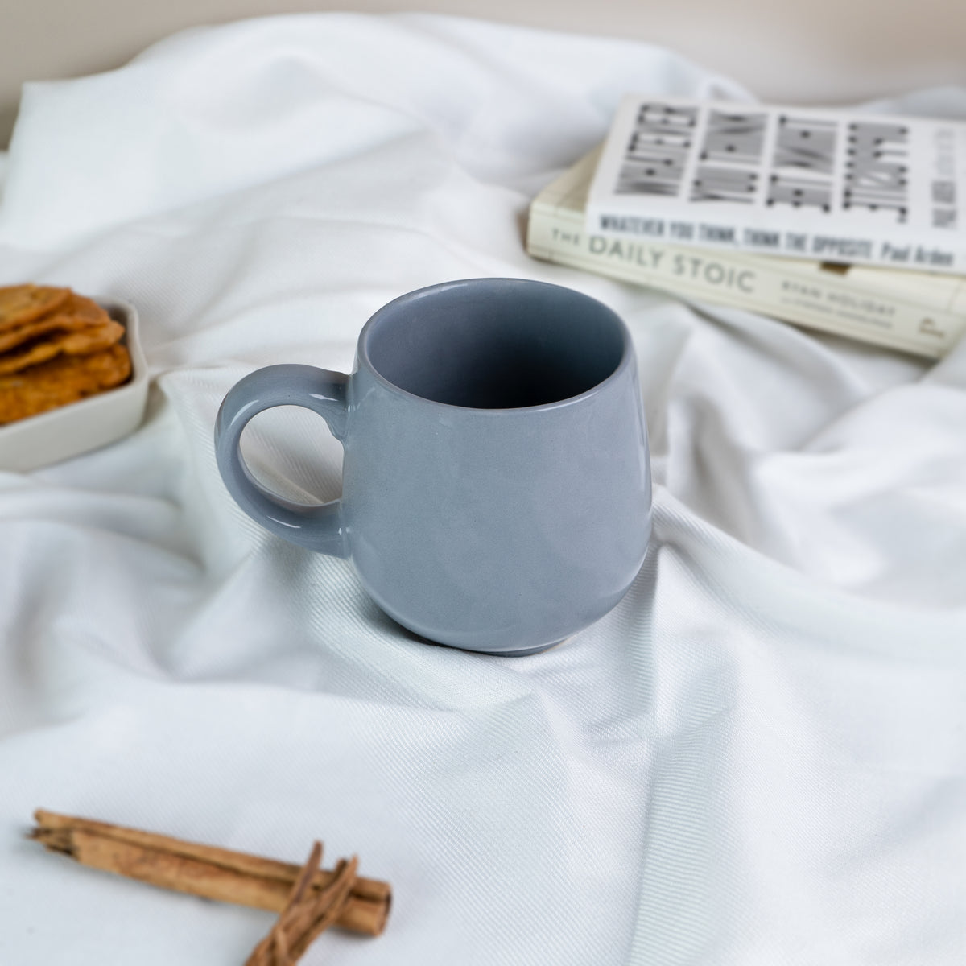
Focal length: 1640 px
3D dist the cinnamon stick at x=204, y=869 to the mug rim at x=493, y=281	0.190 metres
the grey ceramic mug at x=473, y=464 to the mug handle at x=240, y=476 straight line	0.081 metres
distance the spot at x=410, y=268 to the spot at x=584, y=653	0.198 metres
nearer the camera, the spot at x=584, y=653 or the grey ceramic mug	the grey ceramic mug
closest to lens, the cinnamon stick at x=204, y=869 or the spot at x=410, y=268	the cinnamon stick at x=204, y=869
